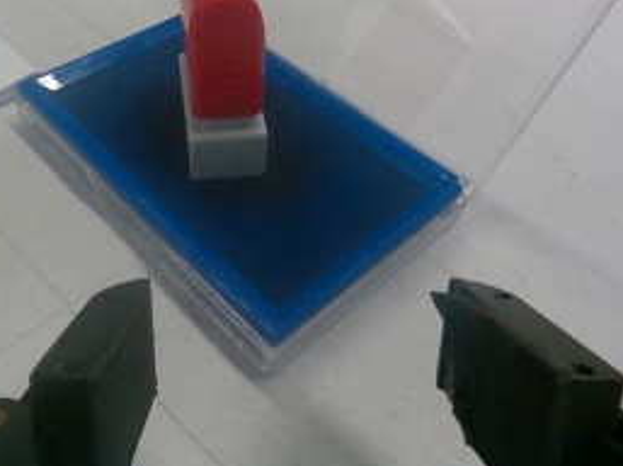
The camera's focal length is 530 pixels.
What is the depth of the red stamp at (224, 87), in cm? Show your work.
Physical size: about 2.2 cm
Opposite edges: (182, 89), (262, 87)
Size in the image = sqrt((262 - 182)^2 + (89 - 87)^2) = 80 px
Depth = focal length * physical size / size in the image = 530 * 2.2 / 80 = 14.6 cm
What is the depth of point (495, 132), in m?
0.202
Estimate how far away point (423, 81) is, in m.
0.218
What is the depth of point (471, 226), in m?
0.176
